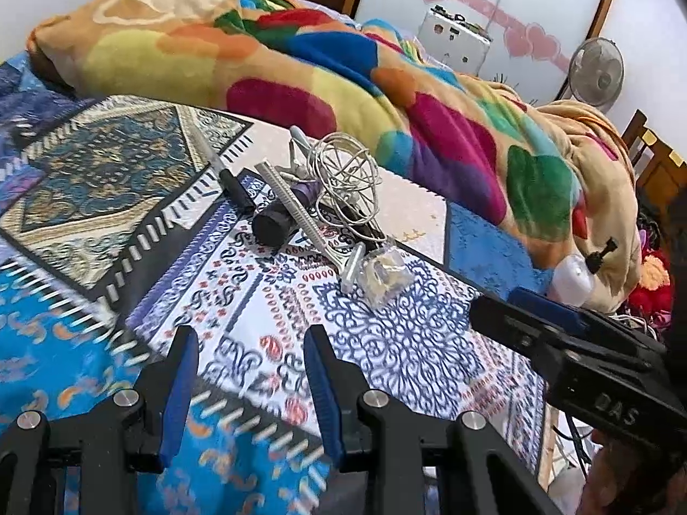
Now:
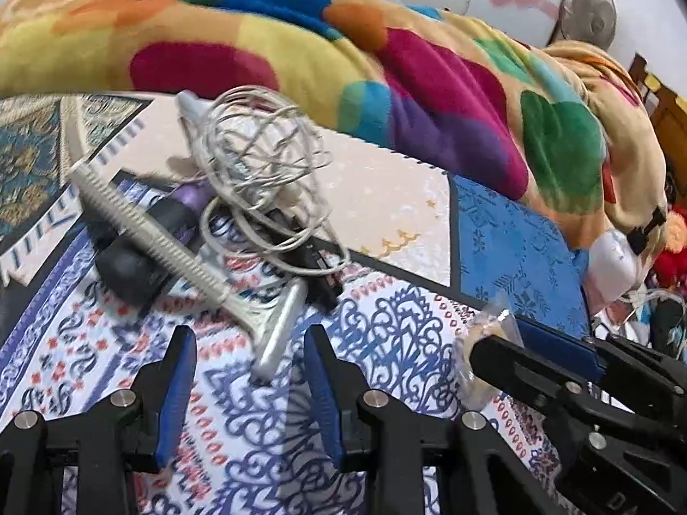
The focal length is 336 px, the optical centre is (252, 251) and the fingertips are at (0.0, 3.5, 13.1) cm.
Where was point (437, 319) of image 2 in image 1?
[434, 279]
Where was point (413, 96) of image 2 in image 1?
[428, 144]
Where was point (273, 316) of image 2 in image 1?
[349, 259]
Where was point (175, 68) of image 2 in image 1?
[263, 100]
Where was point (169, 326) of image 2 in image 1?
[291, 260]
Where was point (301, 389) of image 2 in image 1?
[363, 301]
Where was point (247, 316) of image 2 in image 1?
[335, 259]
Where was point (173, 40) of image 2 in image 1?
[265, 79]
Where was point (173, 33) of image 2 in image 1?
[265, 73]
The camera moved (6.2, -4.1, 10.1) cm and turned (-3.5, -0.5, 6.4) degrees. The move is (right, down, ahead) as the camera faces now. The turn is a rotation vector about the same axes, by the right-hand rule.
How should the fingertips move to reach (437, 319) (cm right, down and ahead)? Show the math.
Match in image 1: (434, 279)
Lens distortion: too large to triangulate
Depth ≈ 14.1 cm
Right of the camera ≈ 8.8 cm
Down from the camera ≈ 3.2 cm
Offset = (right, down, depth) - fingertips = (8.8, 3.2, 14.1) - (0.0, 3.5, 13.1) = (8.8, -0.3, 1.0) cm
Between the fingers? no
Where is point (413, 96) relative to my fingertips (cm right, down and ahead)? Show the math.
Match in image 1: (428, 144)
Lens distortion: too large to triangulate
Depth ≈ 24.9 cm
Right of the camera ≈ 14.3 cm
Down from the camera ≈ -13.8 cm
Offset = (right, down, depth) - fingertips = (14.3, -13.8, 24.9) - (0.0, 3.5, 13.1) = (14.3, -17.3, 11.8) cm
Between the fingers? no
